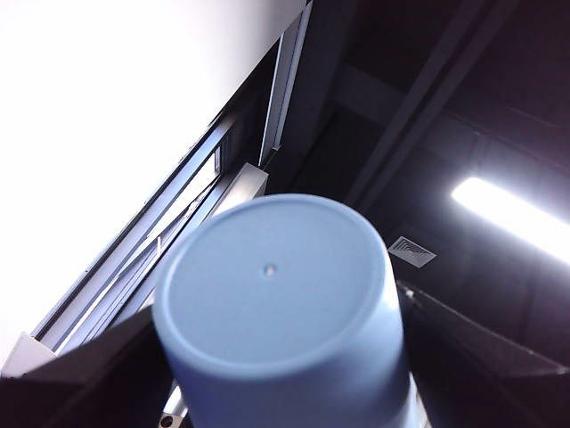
From the viewpoint of this photo, the blue cup located at (272, 295) is 92 mm away.
Pixel (28, 211) is at a depth of 1064 mm.
Along the camera's viewing axis, pixel (68, 357) is 85 mm out.
The distance from the camera to pixel (184, 278) is 100 mm.
Relative to the camera, pixel (358, 391) sits at a depth of 87 mm.
The distance from pixel (358, 391) to the blue cup located at (272, 295) is 28 mm.
Pixel (396, 383) and pixel (64, 122) are 1138 mm apart.
